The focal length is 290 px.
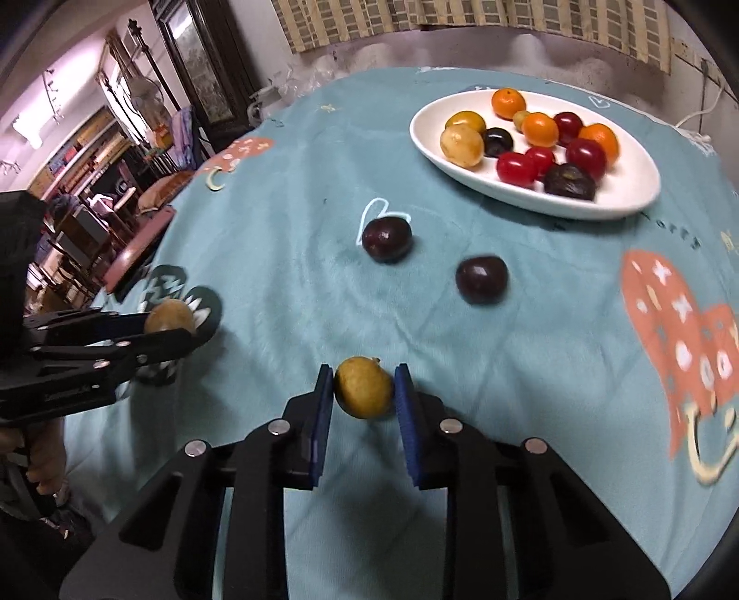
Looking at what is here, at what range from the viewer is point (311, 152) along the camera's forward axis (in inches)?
12.28

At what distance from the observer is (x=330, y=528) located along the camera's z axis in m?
0.11

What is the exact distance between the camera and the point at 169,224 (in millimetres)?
306

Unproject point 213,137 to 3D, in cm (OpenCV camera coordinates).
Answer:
(-100.3, -108.2, 144.2)

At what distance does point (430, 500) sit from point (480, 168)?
0.25 metres

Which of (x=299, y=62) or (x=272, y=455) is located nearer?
(x=272, y=455)

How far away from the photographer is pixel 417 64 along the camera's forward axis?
80.2 cm

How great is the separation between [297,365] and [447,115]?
0.30 m

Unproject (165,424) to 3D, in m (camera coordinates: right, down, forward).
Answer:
(-0.153, 0.094, 0.162)

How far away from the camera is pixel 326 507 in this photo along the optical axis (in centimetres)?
11.4

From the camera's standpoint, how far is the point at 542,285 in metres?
0.15

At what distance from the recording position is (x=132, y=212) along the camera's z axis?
2.33 metres

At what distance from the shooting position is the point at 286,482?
6.2 cm

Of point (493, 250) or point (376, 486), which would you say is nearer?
point (376, 486)

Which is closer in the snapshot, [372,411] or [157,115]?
[372,411]

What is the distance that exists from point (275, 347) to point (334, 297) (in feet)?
0.17

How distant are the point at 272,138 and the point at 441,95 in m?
0.28

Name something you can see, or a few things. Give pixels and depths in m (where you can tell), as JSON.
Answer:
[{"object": "white oval plate", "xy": [619, 198]}, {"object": "small yellow fruit", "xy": [363, 387], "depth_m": 0.114}]
